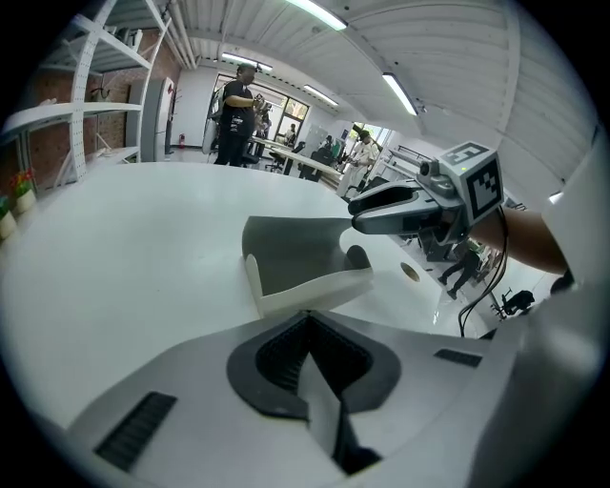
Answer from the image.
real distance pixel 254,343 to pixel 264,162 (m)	4.94
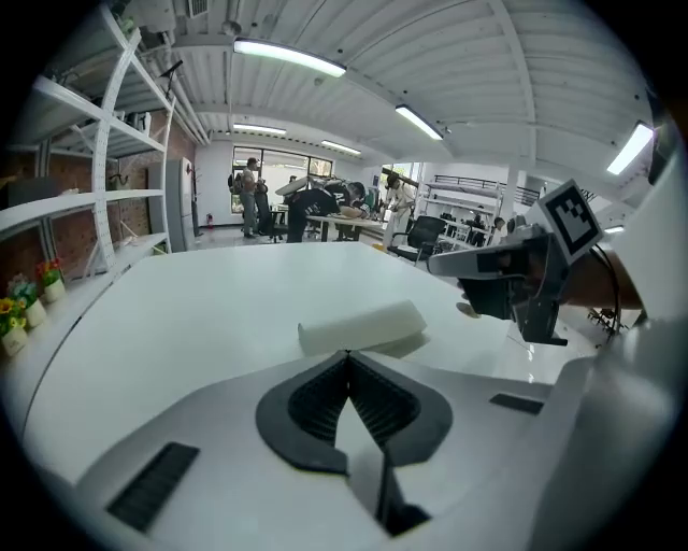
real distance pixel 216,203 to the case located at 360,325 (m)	5.81
